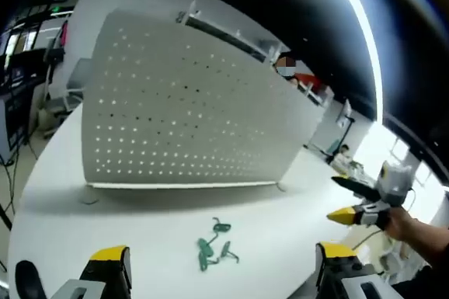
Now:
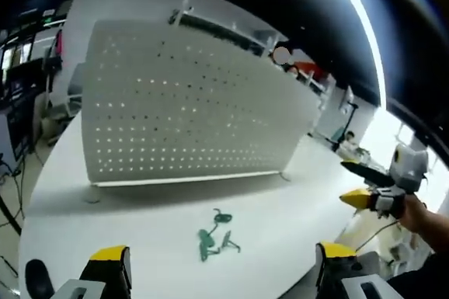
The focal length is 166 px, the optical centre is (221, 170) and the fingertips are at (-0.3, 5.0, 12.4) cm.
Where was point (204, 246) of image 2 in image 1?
[203, 256]
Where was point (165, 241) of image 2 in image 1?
[163, 249]
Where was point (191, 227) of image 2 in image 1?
[190, 236]
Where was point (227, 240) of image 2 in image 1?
[227, 250]
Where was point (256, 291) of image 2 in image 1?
out of view
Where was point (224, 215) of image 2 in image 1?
[223, 225]
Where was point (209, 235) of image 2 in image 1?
[208, 245]
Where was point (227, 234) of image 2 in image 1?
[227, 244]
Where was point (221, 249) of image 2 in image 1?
[220, 259]
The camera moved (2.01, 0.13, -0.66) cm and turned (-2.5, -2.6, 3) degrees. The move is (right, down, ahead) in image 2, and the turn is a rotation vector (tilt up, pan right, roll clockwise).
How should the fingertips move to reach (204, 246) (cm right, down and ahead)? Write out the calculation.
Same point in image 1: (203, 256)
Lens distortion: large, but it has little effect on this depth
Corrected for the turn = (203, 256) rotated by (2.5, 2.6, -3) degrees = (215, 247)
Disparity in x = 215 - 204 = 11 px
Pixels from centre = 215 - 221 = -6 px
Depth = (focal length · move right - pixels from centre · move ahead) / disparity = (166 · 2.01 - (-6) · (-0.66)) / 11 = (333.66 - 3.96) / 11 = 329.7 / 11 = 30.0 cm
Right of the camera ≈ -3.4 cm
Down from the camera ≈ 15.1 cm
From the fingertips = (right, down, depth) - fingertips = (-3.4, 15.1, 30.0) - (-0.3, 5.0, 12.4) = (-3.1, 10.1, 17.6) cm
Between the fingers? no
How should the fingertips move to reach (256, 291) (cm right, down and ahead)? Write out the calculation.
Same point in image 1: out of view, so can't triangulate
Depth ≈ 24.9 cm
Right of the camera ≈ 6.7 cm
Down from the camera ≈ 23.3 cm
From the fingertips = (right, down, depth) - fingertips = (6.7, 23.3, 24.9) - (-0.3, 5.0, 12.4) = (7.0, 18.3, 12.5) cm
Between the fingers? no
